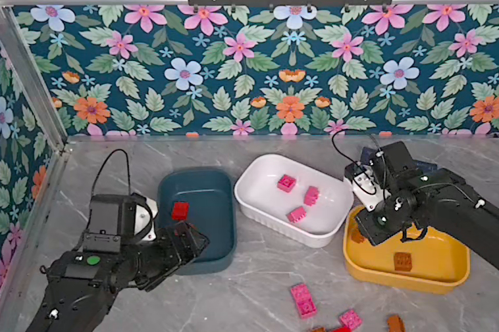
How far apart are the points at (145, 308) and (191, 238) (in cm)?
27.5
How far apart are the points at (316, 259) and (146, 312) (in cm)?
35.7
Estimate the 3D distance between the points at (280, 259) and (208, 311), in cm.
18.1
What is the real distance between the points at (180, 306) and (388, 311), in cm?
40.4
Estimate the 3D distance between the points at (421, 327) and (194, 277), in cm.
45.2
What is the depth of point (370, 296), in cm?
94.4
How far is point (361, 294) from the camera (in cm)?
96.5
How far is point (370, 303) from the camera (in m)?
0.947
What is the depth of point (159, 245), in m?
0.742
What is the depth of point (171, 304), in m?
0.943
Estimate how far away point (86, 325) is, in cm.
54.1
